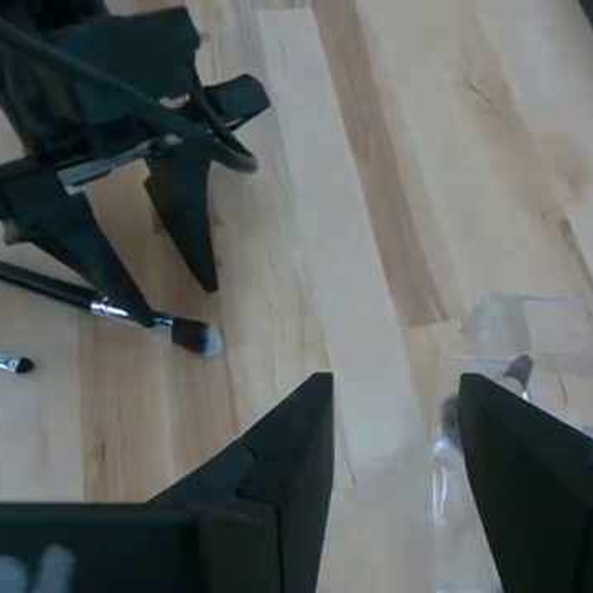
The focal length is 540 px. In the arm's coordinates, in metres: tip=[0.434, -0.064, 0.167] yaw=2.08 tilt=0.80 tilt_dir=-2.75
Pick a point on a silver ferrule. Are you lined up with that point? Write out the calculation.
Silver ferrule: pixel (2, 361)
Going straight down, the gripper lands at: (325, 483)
Gap right in the image ≈ -0.169 m
Gap up in the image ≈ 0.058 m
Image right, in the arm's axes = (cos(yaw), sin(yaw)) = (cos(2.08), sin(2.08)) = (-0.487, 0.873)
Image up, in the arm's axes = (-sin(yaw), cos(yaw)) = (-0.873, -0.487)
Move = gap right · image right + gap up · image up = -0.169 · (-0.487, 0.873) + 0.058 · (-0.873, -0.487) = (0.032, -0.176) m
New position = tip + move = (0.434, -0.064) + (0.032, -0.176) = (0.466, -0.240) m
Distance to move = √(0.032² + (-0.176)²) = 0.179 m
Lined up (within 0.02 m)? 0.179 ≥ 0.02, so no
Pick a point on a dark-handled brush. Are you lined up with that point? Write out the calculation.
Dark-handled brush: pixel (196, 335)
Going straight down, the gripper lands at: (325, 483)
Gap right in the image ≈ -0.071 m
Gap up in the image ≈ 0.075 m
Image right, in the arm's axes = (cos(yaw), sin(yaw)) = (cos(2.08), sin(2.08)) = (-0.487, 0.873)
Image up, in the arm's axes = (-sin(yaw), cos(yaw)) = (-0.873, -0.487)
Move = gap right · image right + gap up · image up = -0.071 · (-0.487, 0.873) + 0.075 · (-0.873, -0.487) = (-0.031, -0.099) m
New position = tip + move = (0.434, -0.064) + (-0.031, -0.099) = (0.403, -0.163) m
Distance to move = √((-0.031)² + (-0.099)²) = 0.104 m
Lined up (within 0.02 m)? 0.104 ≥ 0.02, so no
